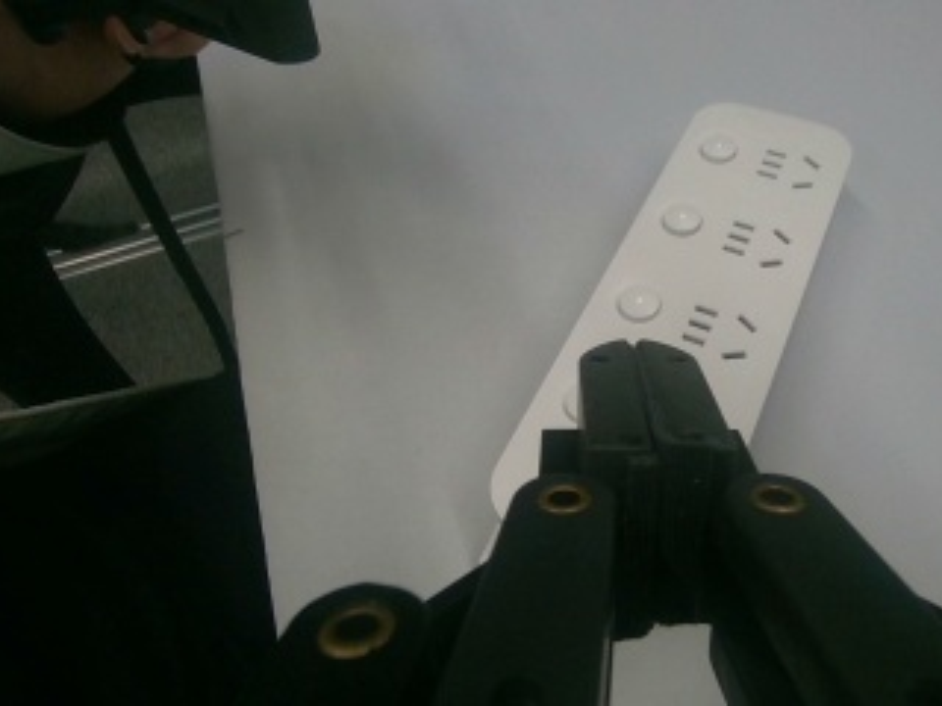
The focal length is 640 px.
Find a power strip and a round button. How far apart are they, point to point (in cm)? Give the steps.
Power strip: at (702, 286), depth ≈ 22.8 cm
Round button: at (640, 301), depth ≈ 22.4 cm
Offset across the image ≈ 2.3 cm
Depth offset = 22.8 - 22.4 = 0.4 cm
Total distance = √(offset across the image² + depth offset²) = √(2.3² + 0.4²) = 2.3 cm
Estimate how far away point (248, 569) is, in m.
0.288
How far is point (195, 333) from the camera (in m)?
1.125
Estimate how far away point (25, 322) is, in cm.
38.5
